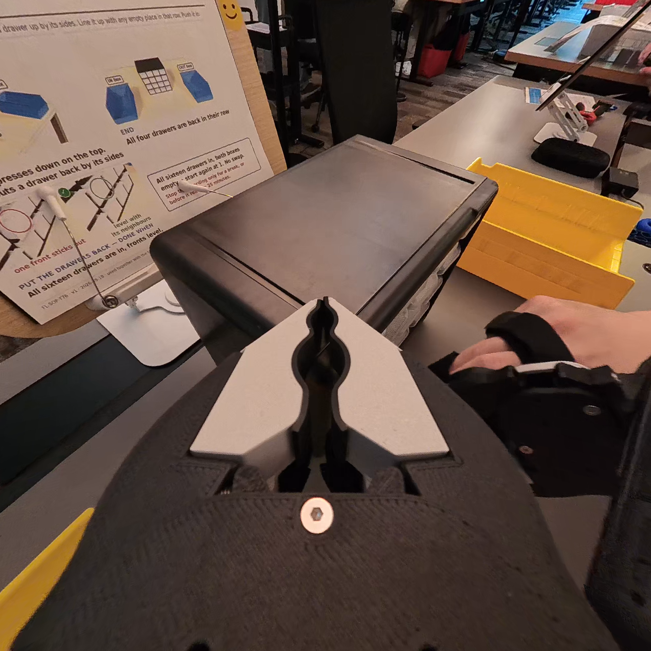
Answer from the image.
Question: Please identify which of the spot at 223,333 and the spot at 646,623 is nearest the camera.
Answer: the spot at 646,623

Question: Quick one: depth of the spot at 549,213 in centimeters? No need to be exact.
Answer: 52cm

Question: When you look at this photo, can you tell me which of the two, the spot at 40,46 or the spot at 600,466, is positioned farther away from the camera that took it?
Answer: the spot at 40,46

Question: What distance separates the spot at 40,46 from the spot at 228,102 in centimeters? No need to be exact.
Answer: 14cm

